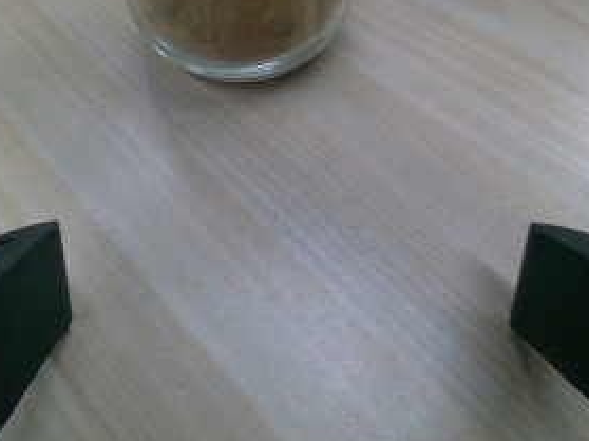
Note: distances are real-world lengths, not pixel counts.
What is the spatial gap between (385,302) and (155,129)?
0.060 m

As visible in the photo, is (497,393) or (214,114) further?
(214,114)

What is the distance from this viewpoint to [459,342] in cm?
8.4

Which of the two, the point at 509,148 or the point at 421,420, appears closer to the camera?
the point at 421,420

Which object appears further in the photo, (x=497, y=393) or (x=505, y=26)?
(x=505, y=26)

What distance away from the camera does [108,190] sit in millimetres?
91

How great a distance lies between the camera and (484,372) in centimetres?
8.3

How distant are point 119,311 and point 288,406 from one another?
0.111ft

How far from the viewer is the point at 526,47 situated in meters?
0.117

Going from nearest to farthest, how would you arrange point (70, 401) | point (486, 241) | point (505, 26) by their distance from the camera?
point (70, 401)
point (486, 241)
point (505, 26)

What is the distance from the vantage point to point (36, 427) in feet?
0.233

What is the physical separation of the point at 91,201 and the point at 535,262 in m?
0.080

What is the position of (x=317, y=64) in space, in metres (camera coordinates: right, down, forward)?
(0.005, -0.038, 0.110)

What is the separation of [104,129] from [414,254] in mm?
70

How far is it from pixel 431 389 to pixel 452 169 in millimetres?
45

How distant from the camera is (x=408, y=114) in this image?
0.346 feet

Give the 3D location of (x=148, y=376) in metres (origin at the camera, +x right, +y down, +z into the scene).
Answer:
(-0.025, 0.027, 0.076)

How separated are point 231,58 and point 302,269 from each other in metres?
0.045

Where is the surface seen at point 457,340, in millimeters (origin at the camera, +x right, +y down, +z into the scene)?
(28, 21, 85)

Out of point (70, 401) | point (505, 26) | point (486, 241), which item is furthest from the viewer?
point (505, 26)

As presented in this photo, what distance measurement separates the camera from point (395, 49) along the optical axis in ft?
0.374

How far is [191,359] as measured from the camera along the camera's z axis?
0.257 feet

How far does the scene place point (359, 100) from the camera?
0.349ft
